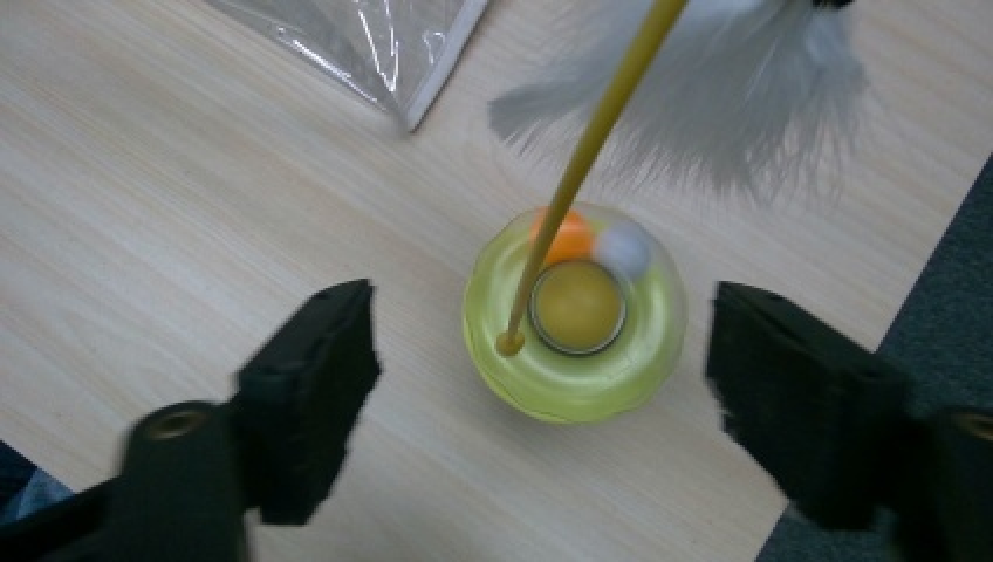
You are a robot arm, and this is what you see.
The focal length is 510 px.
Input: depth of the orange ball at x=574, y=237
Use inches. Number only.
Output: 7.6
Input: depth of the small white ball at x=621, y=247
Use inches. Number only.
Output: 7.6
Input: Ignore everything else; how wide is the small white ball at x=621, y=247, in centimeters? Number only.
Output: 2.0
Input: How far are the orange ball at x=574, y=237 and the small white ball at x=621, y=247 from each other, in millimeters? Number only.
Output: 18
